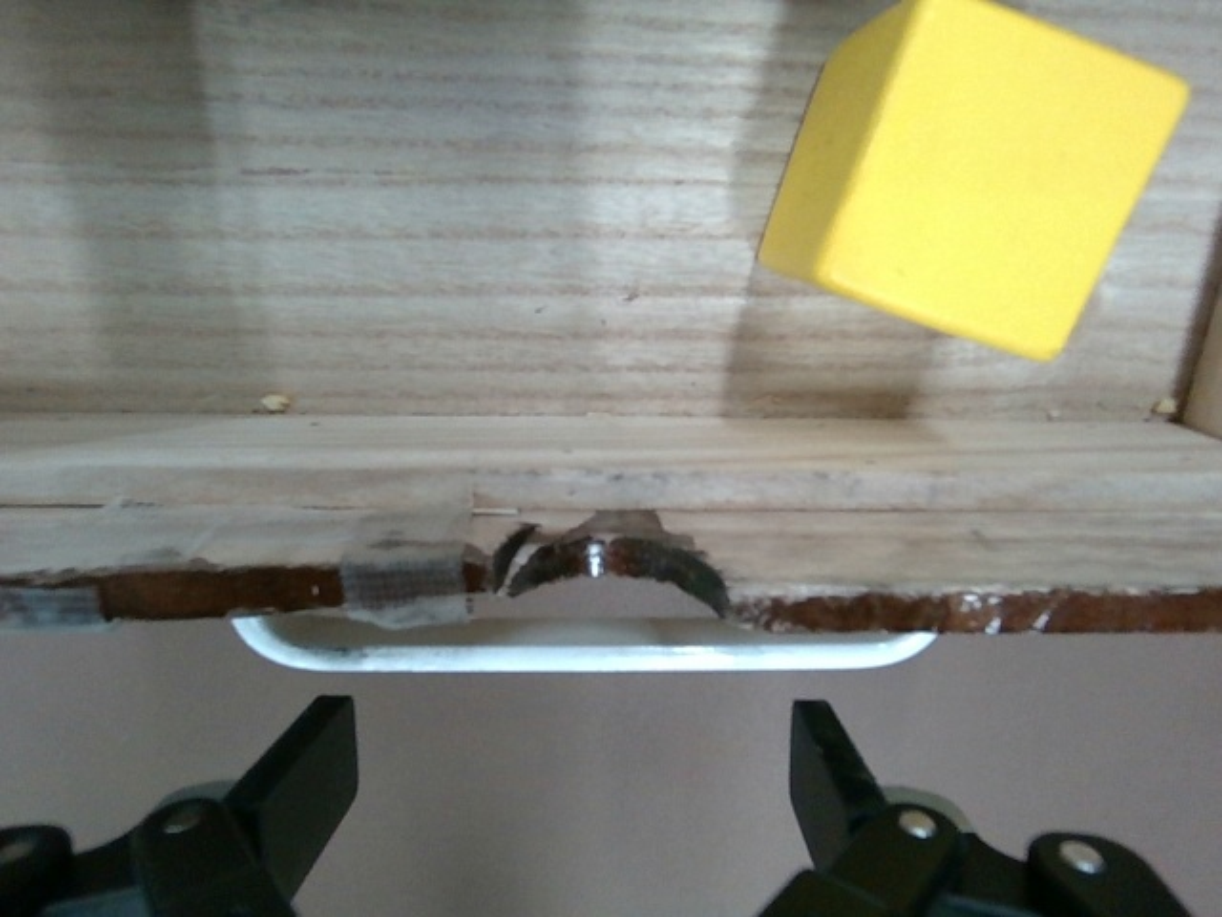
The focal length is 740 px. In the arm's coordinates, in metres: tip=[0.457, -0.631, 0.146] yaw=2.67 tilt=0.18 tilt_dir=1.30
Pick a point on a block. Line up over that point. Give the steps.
Block: pixel (978, 148)
Where the gripper would land: (573, 651)
Error right in the image ≈ 0.072 m
Error up in the image ≈ 0.120 m
Image right, in the arm's axes = (cos(yaw), sin(yaw)) = (cos(2.67), sin(2.67)) = (-0.891, 0.454)
Image up, in the arm's axes = (-sin(yaw), cos(yaw)) = (-0.454, -0.891)
Move = error right · image right + error up · image up = 0.072 · (-0.891, 0.454) + 0.120 · (-0.454, -0.891) = (-0.119, -0.074) m
Target = tip + move = (0.457, -0.631) + (-0.119, -0.074) = (0.338, -0.705) m
Length of the move = √((-0.119)² + (-0.074)²) = 0.140 m
Lined up to begin with (within 0.02 m)? 0.140 ≥ 0.02, so no
